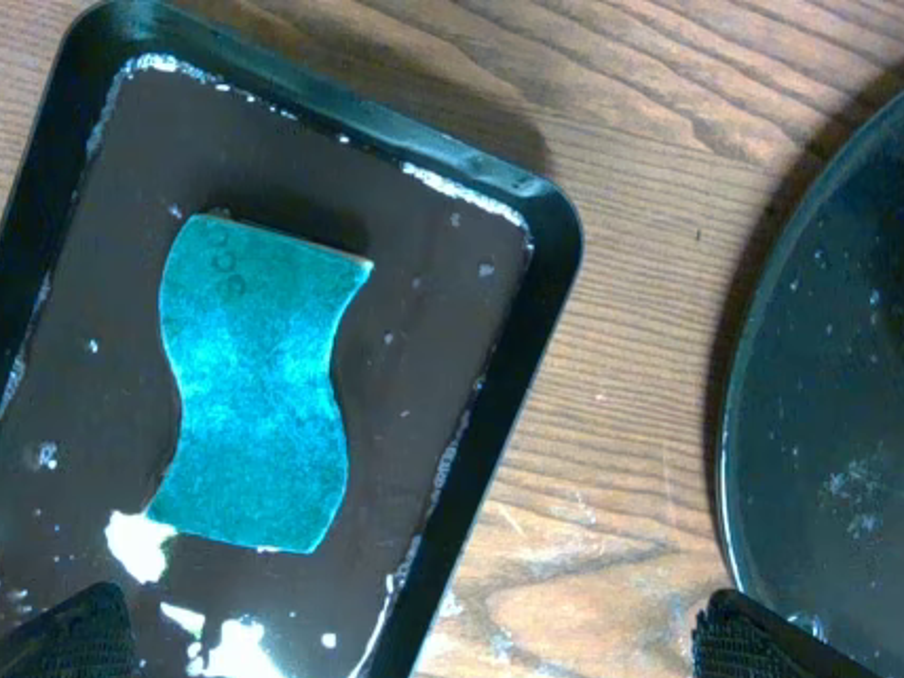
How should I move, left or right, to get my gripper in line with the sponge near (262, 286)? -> It's left for the sponge near (262, 286).
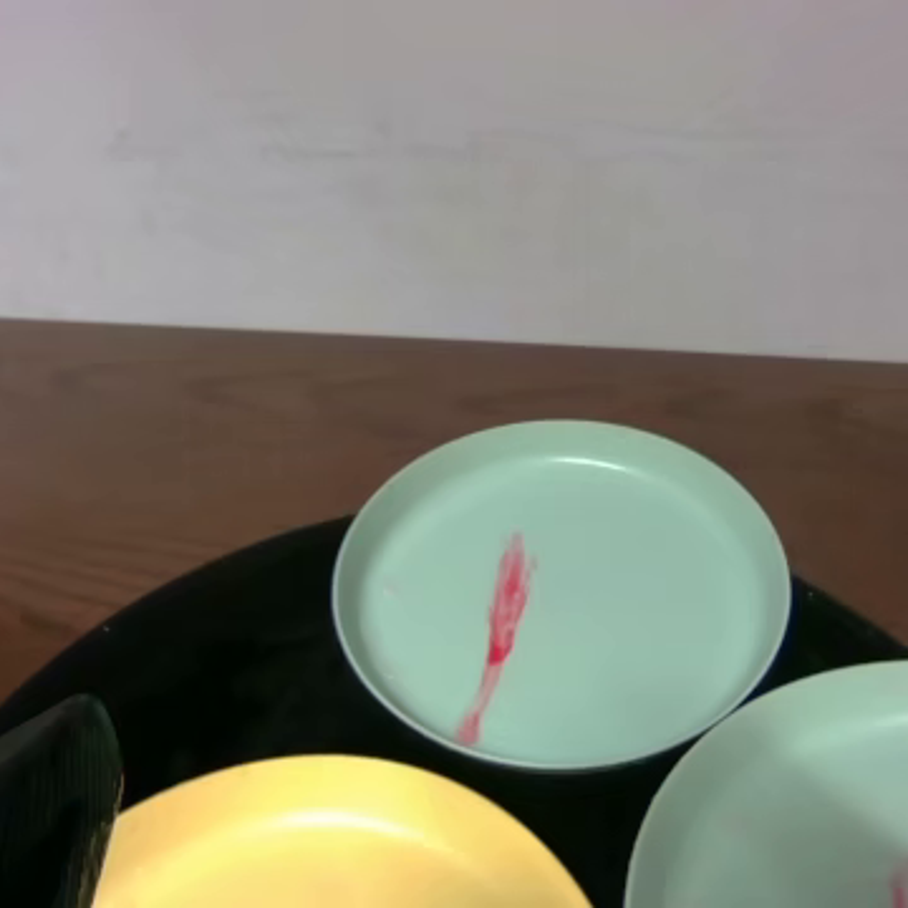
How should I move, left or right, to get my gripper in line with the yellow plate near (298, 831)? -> It's left for the yellow plate near (298, 831).
